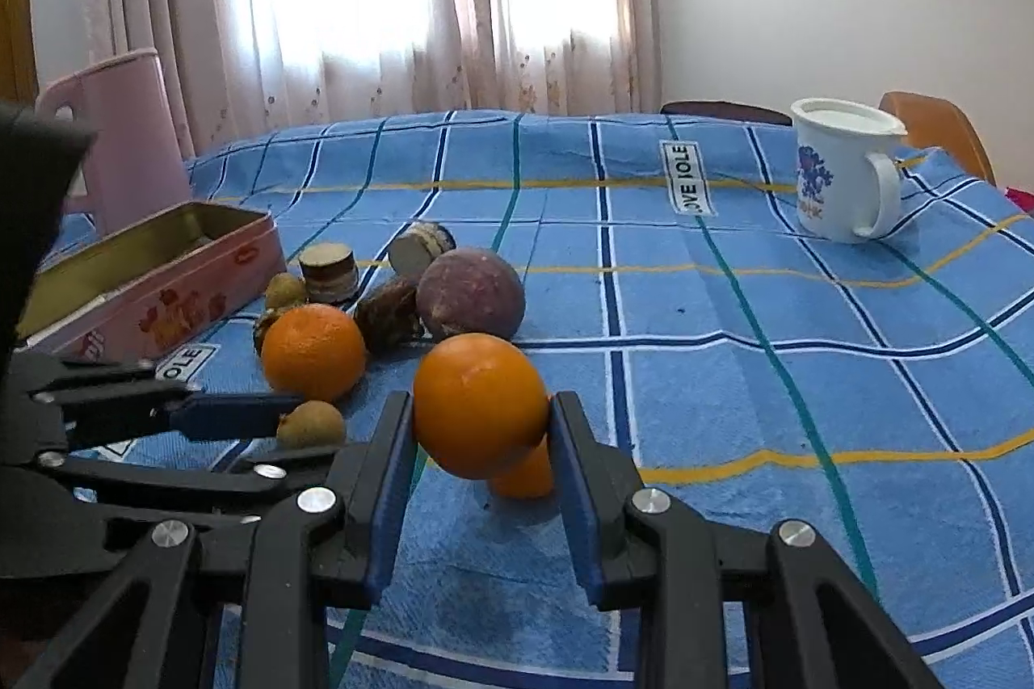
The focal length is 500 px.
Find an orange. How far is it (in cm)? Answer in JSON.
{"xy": [479, 393], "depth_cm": 10.9}
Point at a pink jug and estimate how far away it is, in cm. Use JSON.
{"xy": [133, 171], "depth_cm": 47.0}
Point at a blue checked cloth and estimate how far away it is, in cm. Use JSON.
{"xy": [744, 386], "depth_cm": 18.4}
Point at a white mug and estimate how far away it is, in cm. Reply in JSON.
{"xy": [846, 174], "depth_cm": 28.2}
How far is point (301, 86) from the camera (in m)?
1.198
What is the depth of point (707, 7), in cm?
204.2
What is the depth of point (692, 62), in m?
2.221
